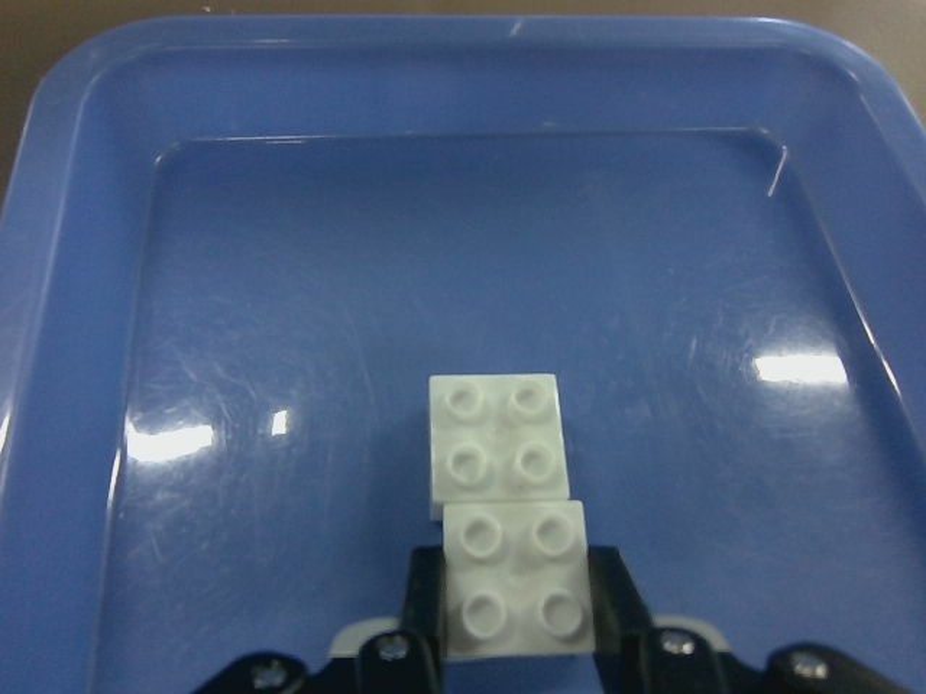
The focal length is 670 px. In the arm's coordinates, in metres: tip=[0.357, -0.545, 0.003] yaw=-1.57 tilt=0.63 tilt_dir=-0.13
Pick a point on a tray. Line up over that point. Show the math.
Tray: at (278, 220)
Going straight down, the gripper lands at: (516, 593)
Gap right in the image ~ -0.070 m
Gap up in the image ~ 0.110 m
Image right, in the arm's axes = (cos(yaw), sin(yaw)) = (cos(-1.57), sin(-1.57)) = (0.001, -1.000)
Image up, in the arm's axes = (-sin(yaw), cos(yaw)) = (1.000, 0.001)
Move = gap right * image right + gap up * image up = -0.070 * (0.001, -1.000) + 0.110 * (1.000, 0.001) = (0.110, 0.070) m
Target = tip + move = (0.357, -0.545) + (0.110, 0.070) = (0.467, -0.475) m
Length of the move = sqrt(0.110**2 + 0.070**2) = 0.130 m
Lined up before moving (within 0.02 m)? 0.130 >= 0.02, so no
